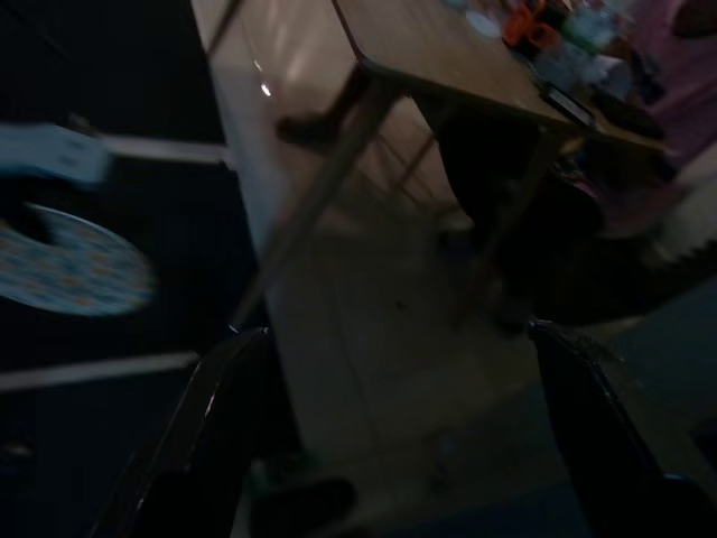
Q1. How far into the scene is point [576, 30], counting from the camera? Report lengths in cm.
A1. Around 78.6 centimetres

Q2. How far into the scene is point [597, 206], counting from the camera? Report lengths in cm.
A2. Around 100.0 centimetres

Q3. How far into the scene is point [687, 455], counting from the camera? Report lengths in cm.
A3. Around 6.8 centimetres

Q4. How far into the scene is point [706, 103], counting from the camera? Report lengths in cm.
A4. Around 92.1 centimetres

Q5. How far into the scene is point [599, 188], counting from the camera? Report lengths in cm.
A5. Around 102.0 centimetres

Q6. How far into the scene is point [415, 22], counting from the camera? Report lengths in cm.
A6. Around 76.7 centimetres

